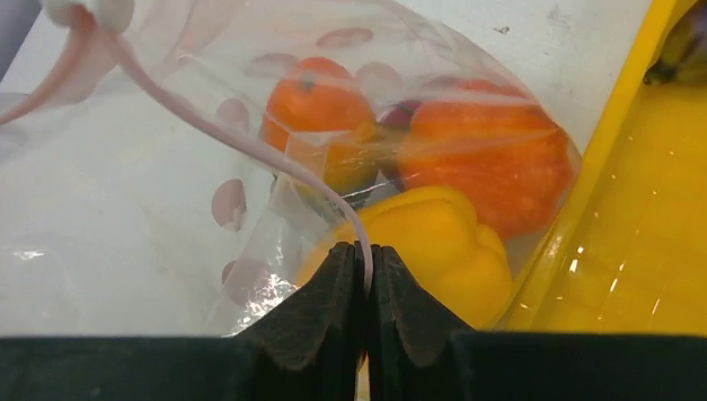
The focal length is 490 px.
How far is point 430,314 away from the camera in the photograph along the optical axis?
0.09 meters

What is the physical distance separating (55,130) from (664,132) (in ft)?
1.72

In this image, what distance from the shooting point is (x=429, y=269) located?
0.603ft

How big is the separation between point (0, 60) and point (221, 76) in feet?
0.97

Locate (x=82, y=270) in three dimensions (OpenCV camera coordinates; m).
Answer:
(-0.239, 0.062, 0.441)

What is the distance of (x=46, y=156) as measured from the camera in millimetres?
484

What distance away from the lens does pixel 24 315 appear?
451 millimetres

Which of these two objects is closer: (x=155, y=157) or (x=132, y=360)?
(x=132, y=360)

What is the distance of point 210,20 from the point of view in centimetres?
43.2

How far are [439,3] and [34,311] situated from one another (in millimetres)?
439

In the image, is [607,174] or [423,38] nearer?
[607,174]

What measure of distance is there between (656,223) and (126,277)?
1.335 ft

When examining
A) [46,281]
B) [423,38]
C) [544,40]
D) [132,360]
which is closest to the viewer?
[132,360]

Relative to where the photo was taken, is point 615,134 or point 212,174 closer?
point 615,134

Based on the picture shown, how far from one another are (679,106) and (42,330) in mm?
533

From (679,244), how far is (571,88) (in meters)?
0.12

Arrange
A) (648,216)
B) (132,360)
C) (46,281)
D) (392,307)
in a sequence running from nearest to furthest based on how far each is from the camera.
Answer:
(132,360) < (392,307) < (648,216) < (46,281)

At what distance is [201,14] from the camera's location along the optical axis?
437 mm

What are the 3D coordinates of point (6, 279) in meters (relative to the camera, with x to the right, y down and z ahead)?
(-0.324, 0.074, 0.468)

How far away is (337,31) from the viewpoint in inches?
15.51

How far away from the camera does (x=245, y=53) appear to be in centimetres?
41.5

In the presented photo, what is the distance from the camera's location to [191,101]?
0.43 m

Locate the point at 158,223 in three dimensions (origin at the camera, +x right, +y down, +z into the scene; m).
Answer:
(-0.167, 0.019, 0.428)
